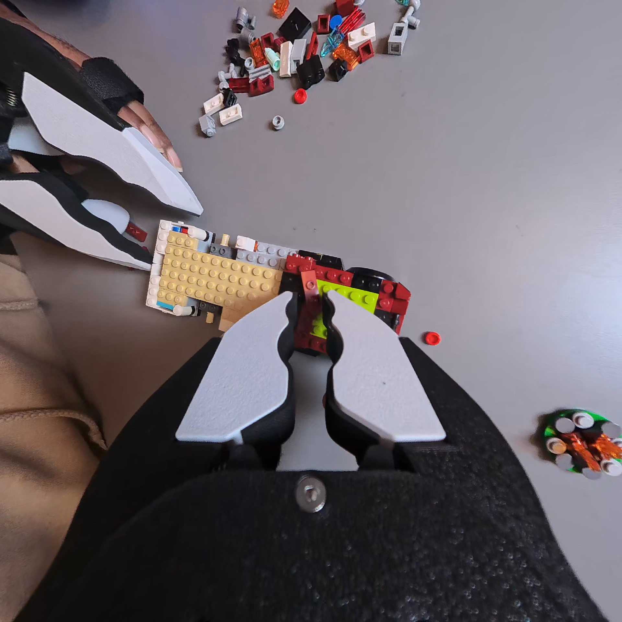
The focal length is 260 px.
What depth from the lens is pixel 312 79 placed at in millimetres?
166

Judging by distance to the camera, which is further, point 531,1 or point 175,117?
point 175,117

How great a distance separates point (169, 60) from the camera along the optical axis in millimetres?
204

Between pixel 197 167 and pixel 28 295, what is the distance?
22.3cm

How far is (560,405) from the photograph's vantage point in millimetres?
137

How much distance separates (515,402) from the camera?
0.143m

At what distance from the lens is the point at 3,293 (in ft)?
0.790

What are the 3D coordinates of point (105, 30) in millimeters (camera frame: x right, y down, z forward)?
(-174, -238, 221)

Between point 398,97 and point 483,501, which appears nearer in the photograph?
point 483,501

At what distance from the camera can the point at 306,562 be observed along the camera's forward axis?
0.041m

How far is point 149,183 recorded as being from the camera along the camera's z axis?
15.6 cm

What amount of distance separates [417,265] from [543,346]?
0.077m

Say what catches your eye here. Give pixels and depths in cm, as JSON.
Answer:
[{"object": "thin dark red strip", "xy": [310, 289], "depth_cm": 14.5}, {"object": "brick model", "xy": [235, 279], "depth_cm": 16.9}]

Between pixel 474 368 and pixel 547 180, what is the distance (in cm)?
10.5

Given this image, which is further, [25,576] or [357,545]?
[25,576]

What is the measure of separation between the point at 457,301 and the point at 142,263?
0.212 m

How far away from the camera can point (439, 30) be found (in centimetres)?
14.7

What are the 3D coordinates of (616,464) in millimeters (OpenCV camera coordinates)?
(146, 73, 124)
